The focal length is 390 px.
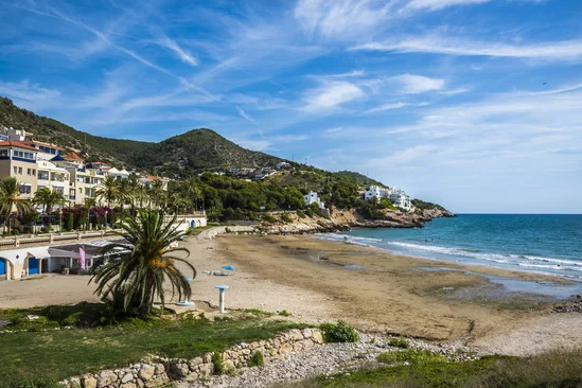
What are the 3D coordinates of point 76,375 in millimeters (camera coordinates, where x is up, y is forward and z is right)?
(-5206, 10963, -6127)

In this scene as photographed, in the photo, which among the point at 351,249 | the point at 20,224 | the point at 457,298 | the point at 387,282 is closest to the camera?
the point at 457,298

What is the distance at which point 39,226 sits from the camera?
42249 millimetres

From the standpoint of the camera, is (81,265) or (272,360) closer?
(272,360)

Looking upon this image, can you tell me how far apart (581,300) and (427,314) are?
12.4 metres

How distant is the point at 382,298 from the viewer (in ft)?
89.3

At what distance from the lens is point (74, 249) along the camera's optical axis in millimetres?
31475

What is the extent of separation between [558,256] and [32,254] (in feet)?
209

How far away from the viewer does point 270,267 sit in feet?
134

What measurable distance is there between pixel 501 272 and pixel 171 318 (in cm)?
3484

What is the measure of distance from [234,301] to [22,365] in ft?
43.7

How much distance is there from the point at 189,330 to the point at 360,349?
279 inches

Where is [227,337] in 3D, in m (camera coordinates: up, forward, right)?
(-5.47, 14.69, -2.42)

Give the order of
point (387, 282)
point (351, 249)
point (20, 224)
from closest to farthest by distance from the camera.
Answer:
1. point (387, 282)
2. point (20, 224)
3. point (351, 249)

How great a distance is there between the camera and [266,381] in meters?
12.6

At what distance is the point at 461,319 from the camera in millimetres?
22238

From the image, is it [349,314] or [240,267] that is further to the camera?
[240,267]

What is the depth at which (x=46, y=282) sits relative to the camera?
87.9 ft

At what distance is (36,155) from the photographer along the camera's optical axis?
52093 millimetres

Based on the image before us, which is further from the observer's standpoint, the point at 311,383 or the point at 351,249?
the point at 351,249

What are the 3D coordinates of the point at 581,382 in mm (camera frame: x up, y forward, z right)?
(-3861, 8068, 5949)

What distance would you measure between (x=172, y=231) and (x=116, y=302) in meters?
4.09

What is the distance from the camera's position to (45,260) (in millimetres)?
30924
